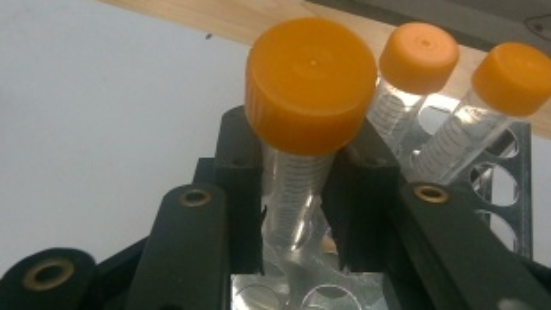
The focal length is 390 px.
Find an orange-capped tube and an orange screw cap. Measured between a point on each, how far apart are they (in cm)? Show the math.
Orange-capped tube: at (517, 74), depth ~ 10.9 cm
Orange screw cap: at (419, 56), depth ~ 11.1 cm
Offset across the image ~ 2.8 cm
Depth offset = 11.1 - 10.9 = 0.2 cm
Distance = sqrt(offset across the image**2 + depth offset**2) = sqrt(2.8**2 + 0.2**2) = 2.8 cm
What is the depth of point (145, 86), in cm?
26.7
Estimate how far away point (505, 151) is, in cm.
16.1
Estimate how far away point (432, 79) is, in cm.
11.1
